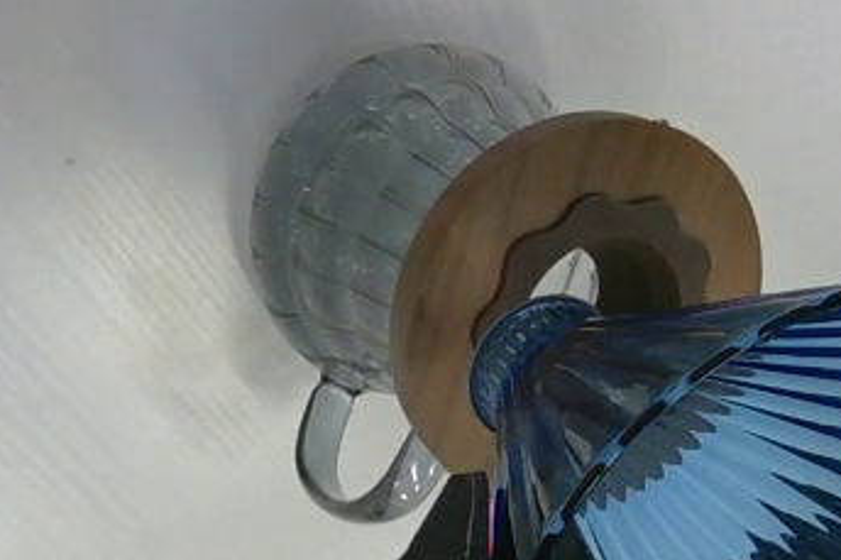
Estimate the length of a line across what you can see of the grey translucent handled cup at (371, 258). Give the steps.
True size: about 14.9 cm
Edge pixels: (303, 483), (436, 45)
Size in the image = sqrt((436 - 303)^2 + (483 - 45)^2) = 458 px
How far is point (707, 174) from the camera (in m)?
0.223
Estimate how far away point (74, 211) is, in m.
0.263
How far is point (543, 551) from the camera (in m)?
0.108
